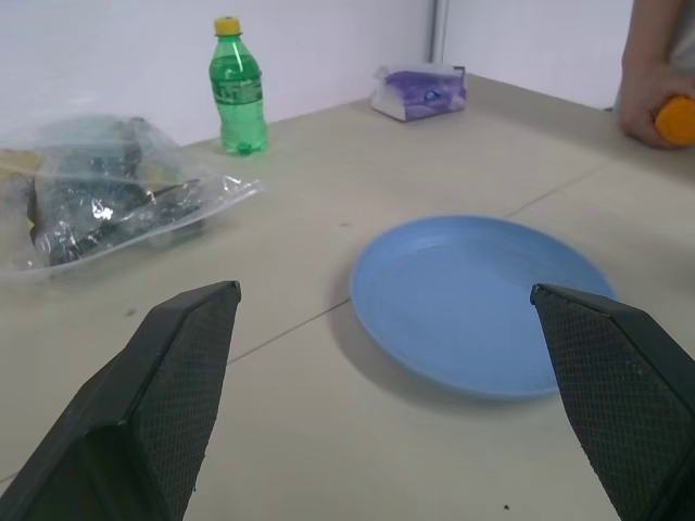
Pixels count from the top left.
Query: Is the surface at (114, 128) more distant from the camera than 30 centimetres?
Result: Yep.
Query: When you look at this picture and think about how far things are from the camera, which would you say is nearer, the fruit located at (675, 119) or the surface at (348, 380)?
Result: The surface at (348, 380).
Query: For this image, is the camera closer to the surface at (667, 96) or not, when compared with the surface at (225, 341)?
Result: Nope.
